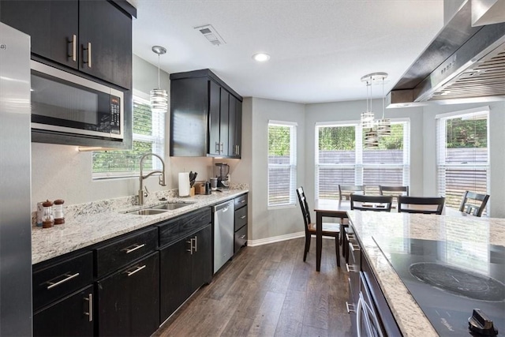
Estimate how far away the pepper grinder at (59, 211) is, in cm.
160.9
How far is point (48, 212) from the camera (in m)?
1.534
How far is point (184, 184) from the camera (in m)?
3.025
